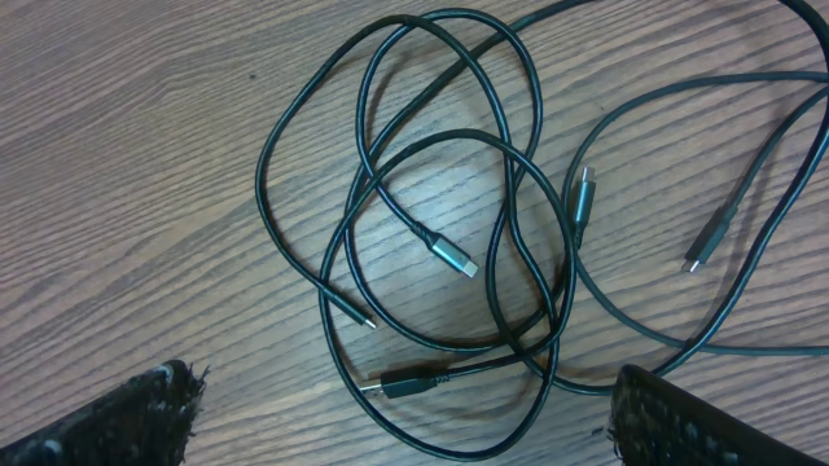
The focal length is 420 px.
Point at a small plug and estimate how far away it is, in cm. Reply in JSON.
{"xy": [715, 228], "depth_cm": 21.6}
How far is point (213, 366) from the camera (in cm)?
25.1
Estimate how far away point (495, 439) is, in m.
0.230
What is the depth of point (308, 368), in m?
0.244
